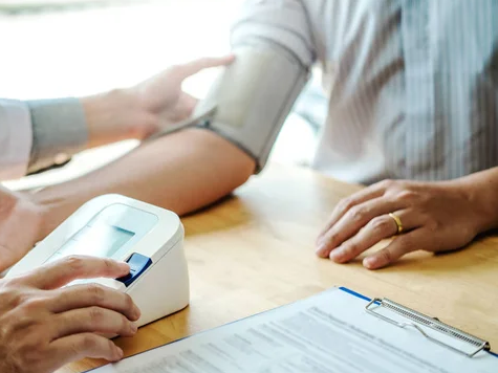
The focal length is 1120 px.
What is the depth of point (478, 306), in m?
0.947
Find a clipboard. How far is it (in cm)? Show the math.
Location: (423, 325)
Edge pixels: (339, 287), (496, 354)
Size in pixels = sqrt((496 - 339)**2 + (354 - 287)**2) = 171 px
Real size ~ 13.7 cm
Distance from the camera = focal length * real size / size in pixels = 1120 * 13.7 / 171 = 89.7 cm
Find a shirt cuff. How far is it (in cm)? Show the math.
Location: (56, 132)
Edge pixels: (40, 171), (67, 99)
Size in pixels = sqrt((67 - 40)**2 + (171 - 99)**2) = 77 px
Real size ~ 8.3 cm
Distance from the camera = focal length * real size / size in pixels = 1120 * 8.3 / 77 = 120.7 cm
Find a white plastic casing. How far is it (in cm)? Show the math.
Location: (150, 244)
Edge pixels: (58, 227), (188, 278)
Size in pixels = sqrt((188 - 58)**2 + (278 - 227)**2) = 140 px
Real size ~ 11.6 cm
Distance from the camera = focal length * real size / size in pixels = 1120 * 11.6 / 140 = 92.8 cm
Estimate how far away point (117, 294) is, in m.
0.884
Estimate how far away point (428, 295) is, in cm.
96.5
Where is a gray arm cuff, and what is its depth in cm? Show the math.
Location: (254, 97)
Edge pixels: (231, 141), (281, 47)
Size in pixels = sqrt((281 - 231)**2 + (141 - 47)**2) = 106 px
Real size ~ 11.7 cm
Distance from the camera = focal length * real size / size in pixels = 1120 * 11.7 / 106 = 123.6 cm
